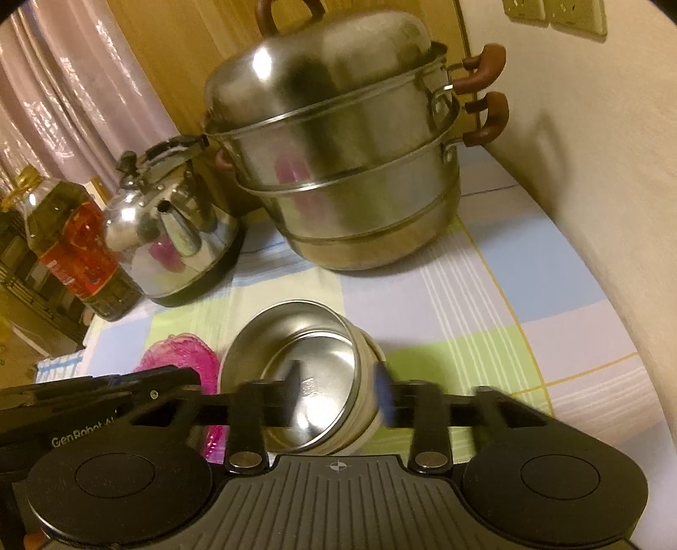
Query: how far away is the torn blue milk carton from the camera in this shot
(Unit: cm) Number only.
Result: not found
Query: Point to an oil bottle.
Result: <72, 249>
